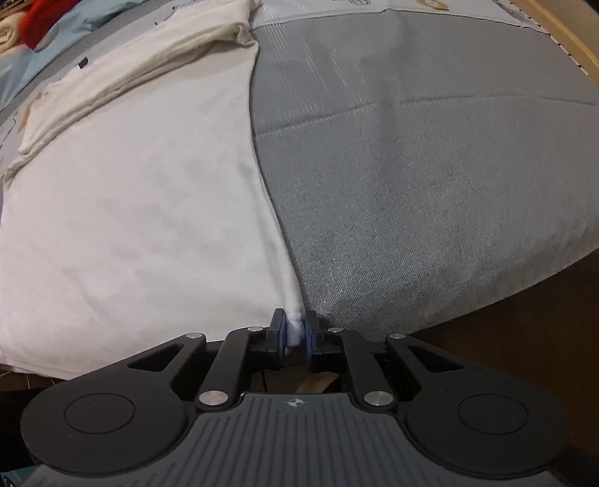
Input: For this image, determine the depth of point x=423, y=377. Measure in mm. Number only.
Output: 62
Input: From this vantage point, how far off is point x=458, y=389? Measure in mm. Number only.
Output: 55
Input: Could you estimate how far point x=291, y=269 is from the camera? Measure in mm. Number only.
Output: 174
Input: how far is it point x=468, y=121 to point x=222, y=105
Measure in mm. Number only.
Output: 227
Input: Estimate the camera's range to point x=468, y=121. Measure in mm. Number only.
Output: 199
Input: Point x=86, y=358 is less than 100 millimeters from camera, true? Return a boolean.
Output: False
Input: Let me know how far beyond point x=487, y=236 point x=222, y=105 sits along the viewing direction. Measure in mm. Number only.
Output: 59
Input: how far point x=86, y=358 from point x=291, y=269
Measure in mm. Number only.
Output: 190
